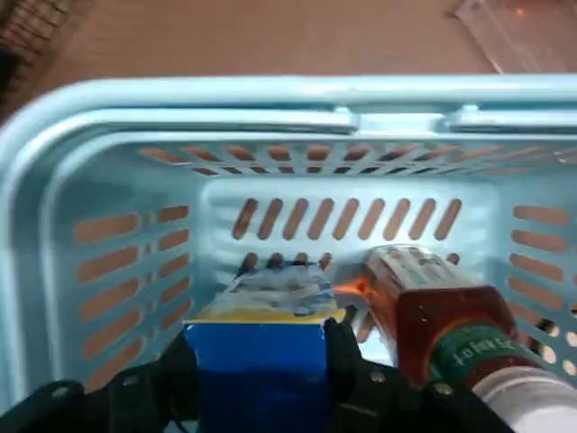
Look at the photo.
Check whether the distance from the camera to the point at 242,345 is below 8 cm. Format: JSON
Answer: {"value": false}
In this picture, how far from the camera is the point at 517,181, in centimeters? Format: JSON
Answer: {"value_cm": 26.1}
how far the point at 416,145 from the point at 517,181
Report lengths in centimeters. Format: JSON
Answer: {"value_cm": 16.2}
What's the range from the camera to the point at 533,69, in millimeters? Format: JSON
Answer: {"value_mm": 281}
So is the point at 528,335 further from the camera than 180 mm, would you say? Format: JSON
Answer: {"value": true}
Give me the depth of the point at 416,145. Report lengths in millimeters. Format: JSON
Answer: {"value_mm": 149}
